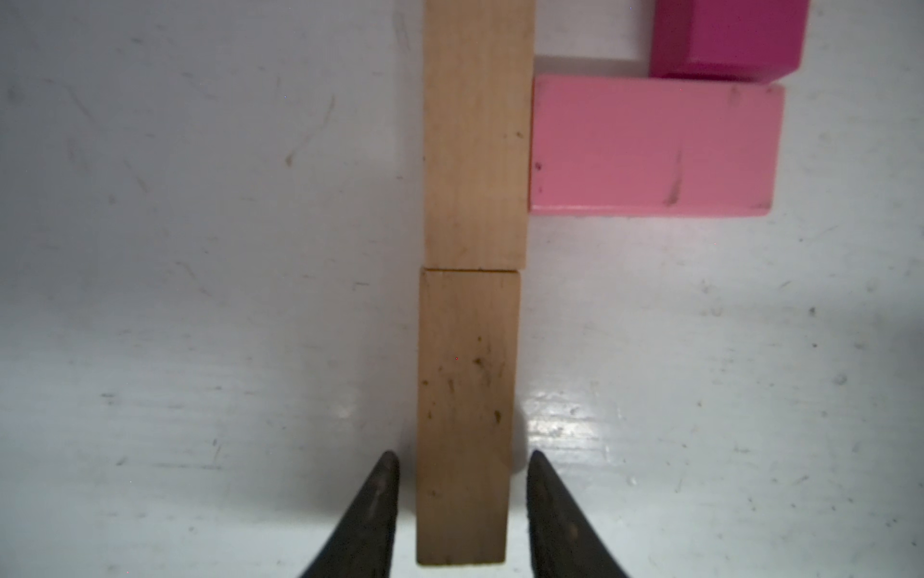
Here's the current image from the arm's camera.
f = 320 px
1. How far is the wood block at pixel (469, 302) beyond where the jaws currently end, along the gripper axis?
0.006 metres
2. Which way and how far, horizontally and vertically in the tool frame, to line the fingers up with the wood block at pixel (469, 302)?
0.002 metres right, then 0.049 metres up
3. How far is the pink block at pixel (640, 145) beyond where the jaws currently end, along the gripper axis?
0.018 metres
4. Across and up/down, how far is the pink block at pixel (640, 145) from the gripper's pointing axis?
0.042 metres right, then 0.081 metres up
